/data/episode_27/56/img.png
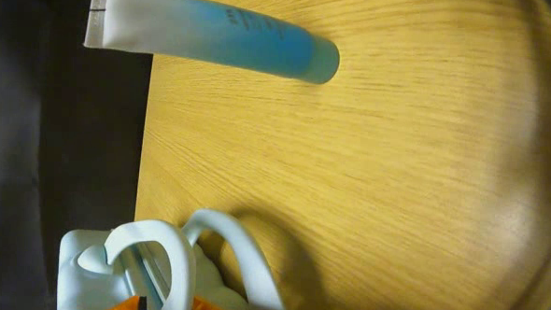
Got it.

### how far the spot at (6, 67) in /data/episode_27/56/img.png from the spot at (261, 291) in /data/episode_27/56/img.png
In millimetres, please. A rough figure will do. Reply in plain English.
About 474mm.

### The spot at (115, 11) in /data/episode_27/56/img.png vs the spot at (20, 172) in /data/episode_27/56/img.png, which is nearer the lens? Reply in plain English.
The closer one is the spot at (115, 11) in /data/episode_27/56/img.png.

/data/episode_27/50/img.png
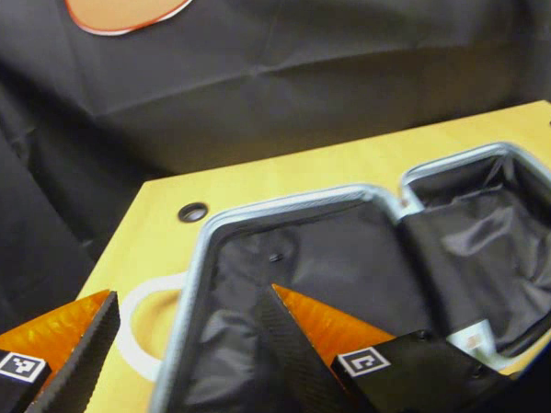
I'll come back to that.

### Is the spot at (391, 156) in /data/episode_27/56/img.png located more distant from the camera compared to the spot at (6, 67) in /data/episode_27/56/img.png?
No

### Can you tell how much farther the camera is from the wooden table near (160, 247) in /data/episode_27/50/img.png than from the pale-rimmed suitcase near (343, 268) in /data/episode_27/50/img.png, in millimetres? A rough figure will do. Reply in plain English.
Around 115mm deeper.

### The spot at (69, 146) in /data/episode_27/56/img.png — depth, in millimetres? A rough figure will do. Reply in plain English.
Its depth is about 378mm.

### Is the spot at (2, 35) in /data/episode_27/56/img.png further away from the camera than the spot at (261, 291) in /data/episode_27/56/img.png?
Yes

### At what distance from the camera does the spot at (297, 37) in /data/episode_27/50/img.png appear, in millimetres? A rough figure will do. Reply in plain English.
Roughly 400mm.

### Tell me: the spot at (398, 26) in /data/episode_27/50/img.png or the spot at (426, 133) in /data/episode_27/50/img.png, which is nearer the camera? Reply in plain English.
It's the spot at (398, 26) in /data/episode_27/50/img.png.

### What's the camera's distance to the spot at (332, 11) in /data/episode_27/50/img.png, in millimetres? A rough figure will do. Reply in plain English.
I'd say 373mm.

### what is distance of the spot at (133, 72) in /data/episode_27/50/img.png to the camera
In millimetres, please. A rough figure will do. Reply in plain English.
404mm.

